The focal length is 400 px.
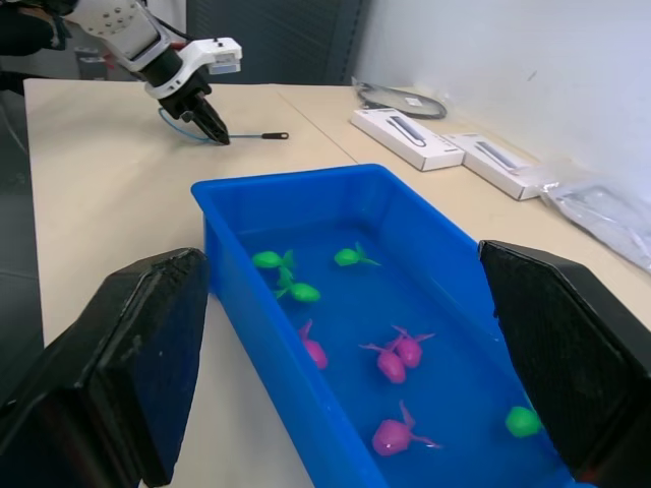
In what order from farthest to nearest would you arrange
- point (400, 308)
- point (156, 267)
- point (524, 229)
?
1. point (524, 229)
2. point (400, 308)
3. point (156, 267)

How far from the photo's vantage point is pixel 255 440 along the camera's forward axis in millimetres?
230

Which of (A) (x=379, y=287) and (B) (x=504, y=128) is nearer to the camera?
(A) (x=379, y=287)

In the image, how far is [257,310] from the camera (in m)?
0.23

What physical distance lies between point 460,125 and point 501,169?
0.23 meters

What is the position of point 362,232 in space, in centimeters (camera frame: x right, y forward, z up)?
(3.7, 39.9, 0.8)

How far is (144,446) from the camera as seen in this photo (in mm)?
62

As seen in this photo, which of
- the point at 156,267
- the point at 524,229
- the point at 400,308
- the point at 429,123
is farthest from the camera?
the point at 429,123

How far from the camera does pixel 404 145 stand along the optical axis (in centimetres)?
60.8

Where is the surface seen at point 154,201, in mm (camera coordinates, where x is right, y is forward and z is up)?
(-172, 398, 39)

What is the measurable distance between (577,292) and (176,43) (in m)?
0.51

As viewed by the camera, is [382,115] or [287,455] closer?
[287,455]

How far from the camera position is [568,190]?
1.961 ft

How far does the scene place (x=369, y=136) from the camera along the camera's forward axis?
0.67 meters

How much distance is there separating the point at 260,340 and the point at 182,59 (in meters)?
0.36

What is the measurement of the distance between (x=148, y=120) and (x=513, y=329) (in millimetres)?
577

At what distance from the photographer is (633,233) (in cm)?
52.2

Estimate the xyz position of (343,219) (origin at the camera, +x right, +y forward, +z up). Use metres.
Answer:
(0.017, 0.387, 0.021)

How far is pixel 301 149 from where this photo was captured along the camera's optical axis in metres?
0.56

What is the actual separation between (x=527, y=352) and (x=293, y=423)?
0.585ft

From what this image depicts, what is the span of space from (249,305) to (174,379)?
0.581 ft

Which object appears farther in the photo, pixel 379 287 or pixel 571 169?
pixel 571 169

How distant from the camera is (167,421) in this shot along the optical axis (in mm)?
68
